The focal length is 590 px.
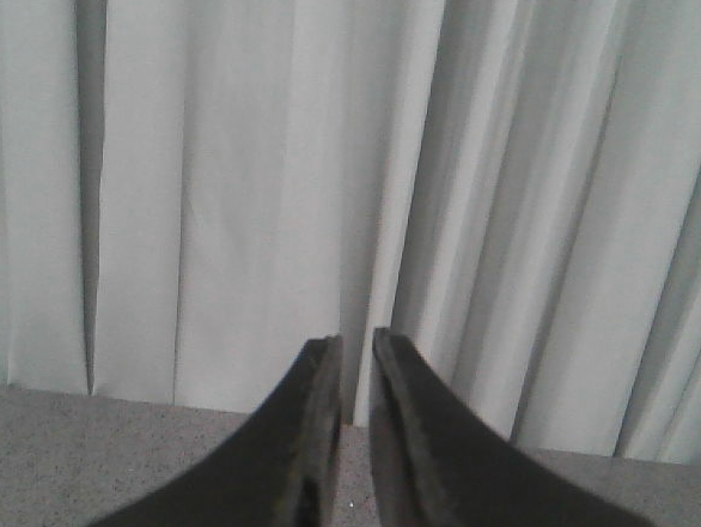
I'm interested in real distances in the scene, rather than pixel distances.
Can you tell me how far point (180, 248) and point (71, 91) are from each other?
187 mm

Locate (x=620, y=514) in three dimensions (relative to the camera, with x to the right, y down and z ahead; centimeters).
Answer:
(2.8, 2.6, 6.2)

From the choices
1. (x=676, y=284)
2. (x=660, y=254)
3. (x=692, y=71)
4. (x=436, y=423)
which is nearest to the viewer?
(x=436, y=423)

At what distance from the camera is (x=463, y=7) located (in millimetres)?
611

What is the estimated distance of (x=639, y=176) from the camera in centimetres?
66.4

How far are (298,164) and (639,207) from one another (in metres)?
0.392

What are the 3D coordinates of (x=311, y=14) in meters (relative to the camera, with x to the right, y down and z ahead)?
(-0.038, -0.241, 0.563)

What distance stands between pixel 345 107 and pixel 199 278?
0.247 metres

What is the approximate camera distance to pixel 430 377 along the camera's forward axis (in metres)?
0.098

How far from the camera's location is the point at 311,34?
1.864ft

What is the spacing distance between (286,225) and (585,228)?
359 millimetres

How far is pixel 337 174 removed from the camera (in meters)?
0.618

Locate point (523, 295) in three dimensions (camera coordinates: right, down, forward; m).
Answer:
(0.200, 0.037, 0.681)

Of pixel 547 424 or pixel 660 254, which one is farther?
pixel 547 424

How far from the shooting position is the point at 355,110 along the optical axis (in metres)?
0.616

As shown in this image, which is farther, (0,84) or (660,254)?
(660,254)

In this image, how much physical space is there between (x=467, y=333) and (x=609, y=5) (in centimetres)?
39.5

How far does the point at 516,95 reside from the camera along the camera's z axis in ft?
2.096

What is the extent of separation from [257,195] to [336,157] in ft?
0.312

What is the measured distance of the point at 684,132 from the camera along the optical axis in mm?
637

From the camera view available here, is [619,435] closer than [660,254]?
No

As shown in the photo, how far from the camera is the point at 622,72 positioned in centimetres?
65.0

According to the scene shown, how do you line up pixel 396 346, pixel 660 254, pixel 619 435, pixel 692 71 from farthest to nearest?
pixel 619 435, pixel 660 254, pixel 692 71, pixel 396 346
